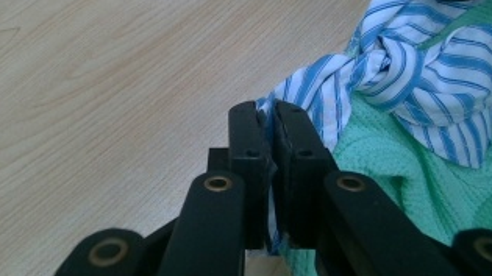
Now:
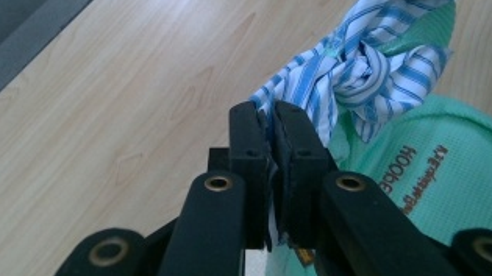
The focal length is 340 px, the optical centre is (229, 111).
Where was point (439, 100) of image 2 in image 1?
hidden
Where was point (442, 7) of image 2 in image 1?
moved
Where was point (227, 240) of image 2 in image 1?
on the gripper
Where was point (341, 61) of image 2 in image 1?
moved
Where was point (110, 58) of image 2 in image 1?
out of view
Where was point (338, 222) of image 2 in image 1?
on the gripper
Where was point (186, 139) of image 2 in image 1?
[86, 18]
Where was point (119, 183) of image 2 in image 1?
out of view
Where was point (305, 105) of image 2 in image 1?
moved
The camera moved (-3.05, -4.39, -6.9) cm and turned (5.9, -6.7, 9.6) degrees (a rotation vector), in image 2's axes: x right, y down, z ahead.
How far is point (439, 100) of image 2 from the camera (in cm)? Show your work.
In image 1: hidden, so can't triangulate
Depth by eye ≈ 23.9 cm
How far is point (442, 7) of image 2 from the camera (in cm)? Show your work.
In image 1: it moved, so can't triangulate
Depth by eye ≈ 14.3 cm
